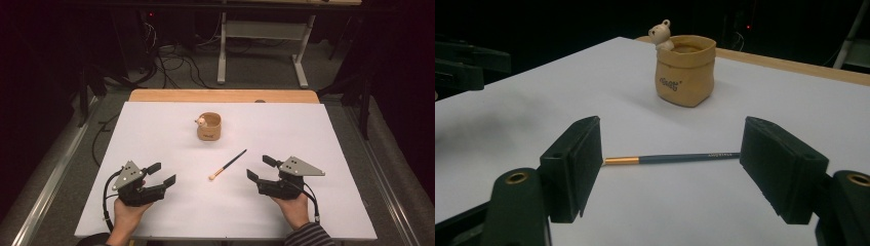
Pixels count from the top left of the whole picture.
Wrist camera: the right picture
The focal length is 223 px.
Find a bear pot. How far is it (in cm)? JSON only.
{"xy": [685, 70], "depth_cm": 27.4}
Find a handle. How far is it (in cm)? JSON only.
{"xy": [686, 156], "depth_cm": 22.8}
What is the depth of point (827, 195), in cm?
6.2
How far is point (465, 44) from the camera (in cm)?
25.9
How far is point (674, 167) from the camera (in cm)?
22.4
